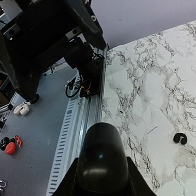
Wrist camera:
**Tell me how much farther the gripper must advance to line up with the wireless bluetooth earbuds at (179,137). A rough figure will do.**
About 13 centimetres, forward only.

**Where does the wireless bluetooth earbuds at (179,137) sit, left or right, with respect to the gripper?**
Right, no doubt.

